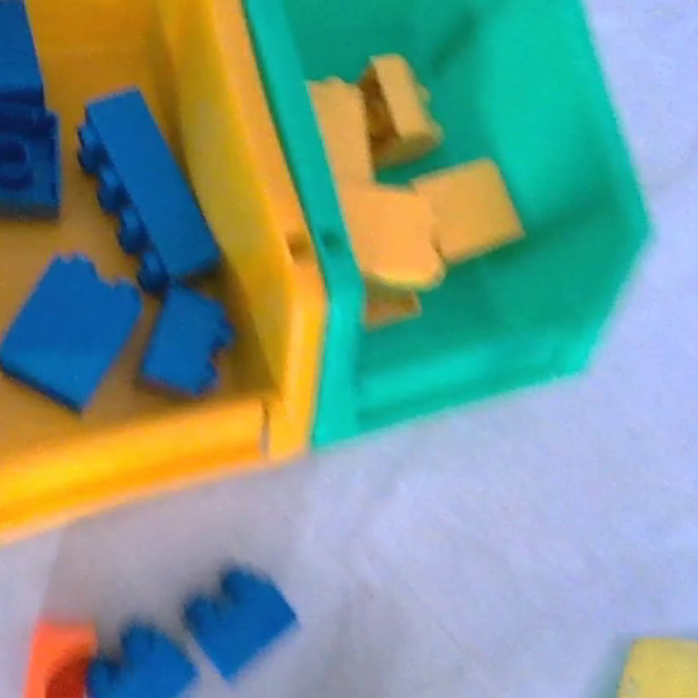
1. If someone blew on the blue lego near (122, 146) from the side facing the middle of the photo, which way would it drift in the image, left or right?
Left.
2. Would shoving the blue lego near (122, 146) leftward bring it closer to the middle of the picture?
No.
